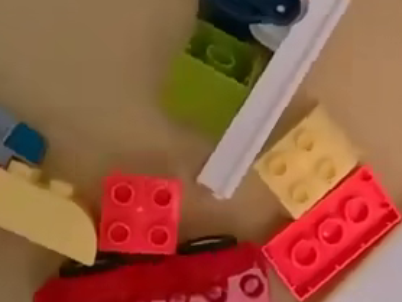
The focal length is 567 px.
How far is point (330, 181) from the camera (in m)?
0.26
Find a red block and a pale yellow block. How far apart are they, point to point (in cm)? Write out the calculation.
Red block: pixel (331, 231), depth ≈ 26.3 cm
Pale yellow block: pixel (308, 161), depth ≈ 25.2 cm
Gap across the image ≈ 3.4 cm
Depth gap = 26.3 - 25.2 = 1.1 cm
Straight-line distance = √(gap across the image² + depth gap²) = √(3.4² + 1.1²) = 3.6 cm
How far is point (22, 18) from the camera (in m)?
0.24
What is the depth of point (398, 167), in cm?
28.4
